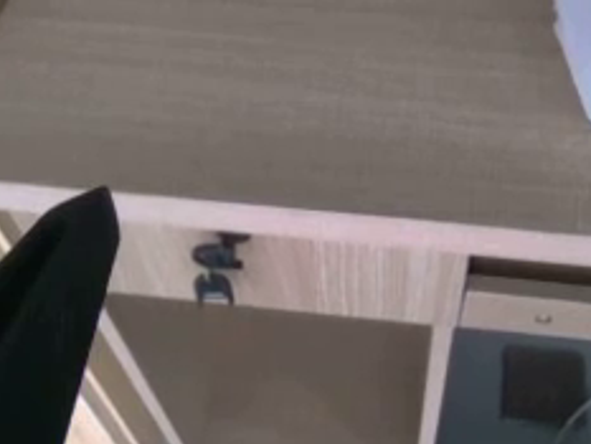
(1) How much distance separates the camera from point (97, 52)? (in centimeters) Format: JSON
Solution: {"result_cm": 54.4}
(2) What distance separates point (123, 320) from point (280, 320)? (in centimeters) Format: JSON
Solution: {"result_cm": 39.0}
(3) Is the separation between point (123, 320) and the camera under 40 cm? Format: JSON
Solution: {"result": false}
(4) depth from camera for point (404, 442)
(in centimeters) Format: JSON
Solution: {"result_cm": 99.3}
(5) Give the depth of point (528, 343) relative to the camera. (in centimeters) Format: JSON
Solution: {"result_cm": 118.6}
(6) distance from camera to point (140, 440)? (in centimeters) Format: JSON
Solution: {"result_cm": 103.6}
